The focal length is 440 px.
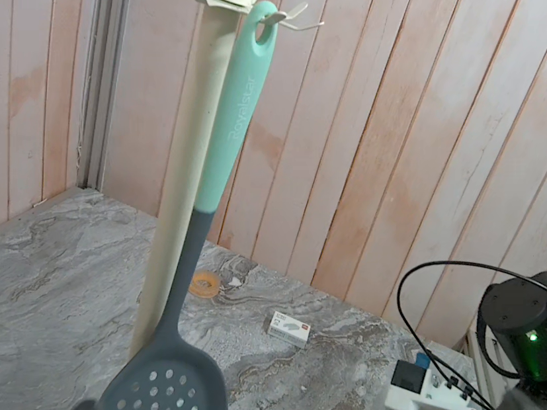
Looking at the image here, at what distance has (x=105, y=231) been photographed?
71.0cm

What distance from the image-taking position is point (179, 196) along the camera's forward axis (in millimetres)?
260

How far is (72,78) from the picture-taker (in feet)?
2.325

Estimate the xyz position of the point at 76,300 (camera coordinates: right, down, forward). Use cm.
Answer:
(-24.1, 10.7, 58.2)

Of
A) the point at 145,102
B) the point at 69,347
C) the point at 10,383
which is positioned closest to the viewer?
the point at 10,383

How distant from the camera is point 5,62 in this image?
586mm

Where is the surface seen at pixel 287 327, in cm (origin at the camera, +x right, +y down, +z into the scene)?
(2.1, 15.2, 62.2)

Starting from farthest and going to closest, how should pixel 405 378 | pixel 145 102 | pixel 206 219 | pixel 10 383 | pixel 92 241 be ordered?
pixel 145 102 → pixel 92 241 → pixel 10 383 → pixel 405 378 → pixel 206 219

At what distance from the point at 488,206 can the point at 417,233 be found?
0.119 metres

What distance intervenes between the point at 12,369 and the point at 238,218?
406 millimetres

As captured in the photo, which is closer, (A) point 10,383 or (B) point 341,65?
(A) point 10,383

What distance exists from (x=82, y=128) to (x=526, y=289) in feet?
2.281

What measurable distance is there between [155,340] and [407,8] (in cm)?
54.7

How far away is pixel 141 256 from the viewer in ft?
2.250

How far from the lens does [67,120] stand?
73.1cm

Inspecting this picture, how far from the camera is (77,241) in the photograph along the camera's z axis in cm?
67.4

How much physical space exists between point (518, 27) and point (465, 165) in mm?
202

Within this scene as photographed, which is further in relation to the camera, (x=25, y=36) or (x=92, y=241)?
(x=92, y=241)

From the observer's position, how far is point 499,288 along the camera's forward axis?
39.8cm

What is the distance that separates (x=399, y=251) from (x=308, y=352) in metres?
0.240

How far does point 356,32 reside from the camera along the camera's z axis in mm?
649

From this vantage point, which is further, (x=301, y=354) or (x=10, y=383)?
(x=301, y=354)

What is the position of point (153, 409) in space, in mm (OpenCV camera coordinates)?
(-75, 120, 302)
